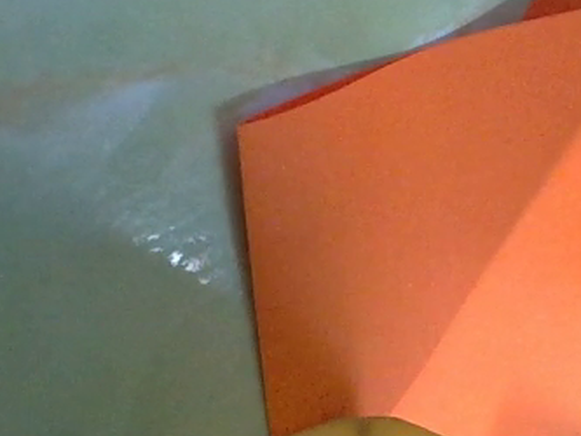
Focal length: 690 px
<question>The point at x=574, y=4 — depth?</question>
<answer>98 mm from the camera.</answer>
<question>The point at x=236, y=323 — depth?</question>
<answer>73 mm from the camera.</answer>
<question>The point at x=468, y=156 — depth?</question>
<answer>87 mm from the camera.</answer>
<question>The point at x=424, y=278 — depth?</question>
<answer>89 mm from the camera.</answer>
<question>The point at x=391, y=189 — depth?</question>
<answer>81 mm from the camera.</answer>
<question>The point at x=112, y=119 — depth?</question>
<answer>57 mm from the camera.</answer>
